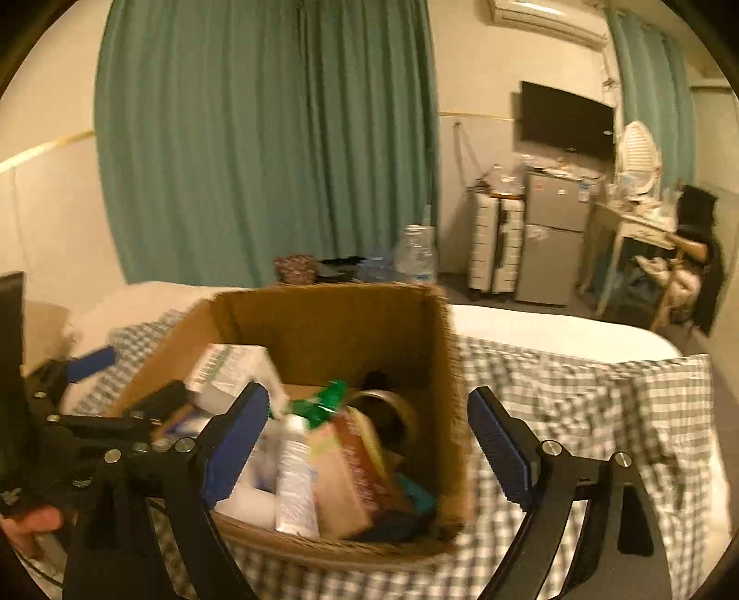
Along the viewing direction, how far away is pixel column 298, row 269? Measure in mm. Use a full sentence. The range from the camera to pixel column 298, row 269 is 1818 mm.
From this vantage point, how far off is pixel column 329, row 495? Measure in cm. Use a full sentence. The camera sees pixel column 329, row 495 at a depth of 18.4 cm.
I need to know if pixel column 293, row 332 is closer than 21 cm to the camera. no
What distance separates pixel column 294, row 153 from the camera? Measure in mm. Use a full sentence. Relative to the camera, pixel column 294, row 153 sits at a depth of 1714 mm.
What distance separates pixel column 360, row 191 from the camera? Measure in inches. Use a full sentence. From the lens, pixel column 360, row 191 is about 79.0 in away.
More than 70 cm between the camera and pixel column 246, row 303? no
